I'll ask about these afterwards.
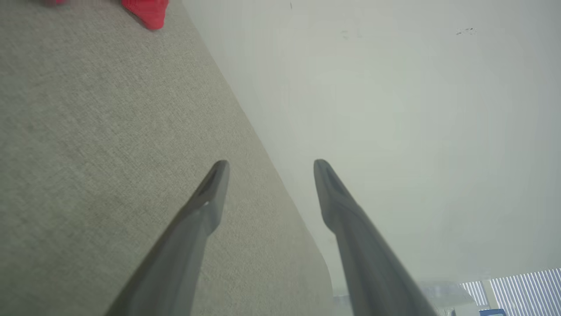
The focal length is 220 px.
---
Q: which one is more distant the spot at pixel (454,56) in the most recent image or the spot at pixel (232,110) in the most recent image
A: The spot at pixel (454,56) in the most recent image
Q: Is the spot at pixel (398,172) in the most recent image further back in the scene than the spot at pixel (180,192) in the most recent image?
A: Yes
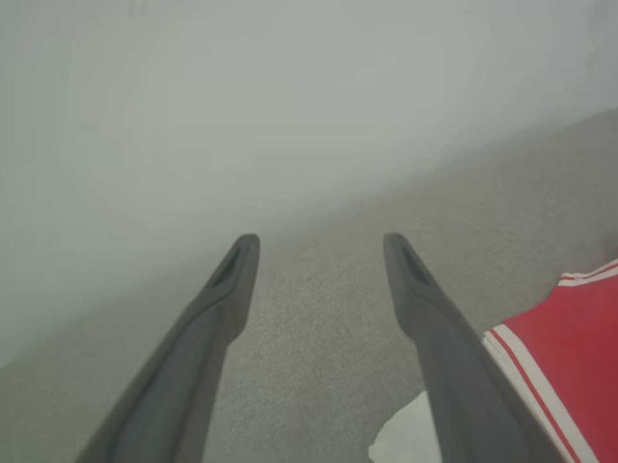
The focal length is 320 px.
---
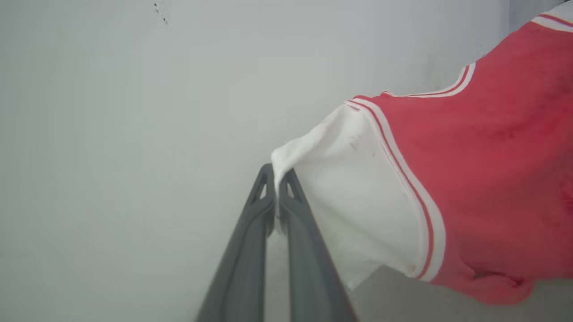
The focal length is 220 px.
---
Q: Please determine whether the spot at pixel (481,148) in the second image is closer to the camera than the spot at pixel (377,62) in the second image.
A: No
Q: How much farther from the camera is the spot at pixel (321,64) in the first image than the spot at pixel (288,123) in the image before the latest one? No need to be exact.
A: 11 cm
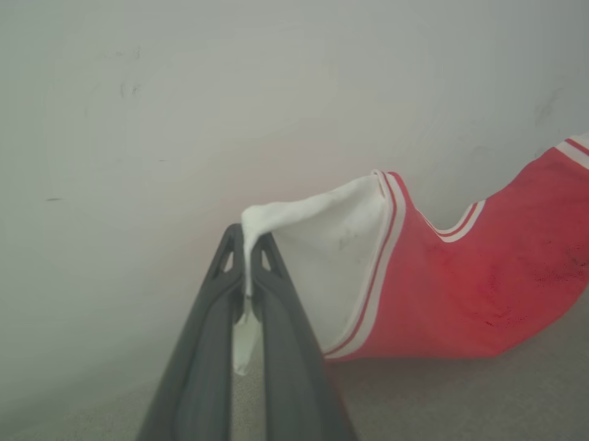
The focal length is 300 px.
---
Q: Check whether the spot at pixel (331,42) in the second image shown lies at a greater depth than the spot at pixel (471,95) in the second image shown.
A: No
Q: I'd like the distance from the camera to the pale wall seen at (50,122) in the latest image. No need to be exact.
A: 26 cm
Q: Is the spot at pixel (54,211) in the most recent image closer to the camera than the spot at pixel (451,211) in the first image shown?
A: Yes
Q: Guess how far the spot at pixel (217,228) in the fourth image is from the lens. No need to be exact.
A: 38 cm
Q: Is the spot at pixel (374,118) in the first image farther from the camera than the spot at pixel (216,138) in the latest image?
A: Yes
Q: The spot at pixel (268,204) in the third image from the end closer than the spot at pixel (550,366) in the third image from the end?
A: No
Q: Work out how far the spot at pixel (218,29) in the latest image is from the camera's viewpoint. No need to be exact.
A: 29 cm
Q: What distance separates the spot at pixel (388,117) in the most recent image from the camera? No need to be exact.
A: 42 cm
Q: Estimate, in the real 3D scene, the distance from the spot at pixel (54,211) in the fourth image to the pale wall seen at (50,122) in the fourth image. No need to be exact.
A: 10 cm
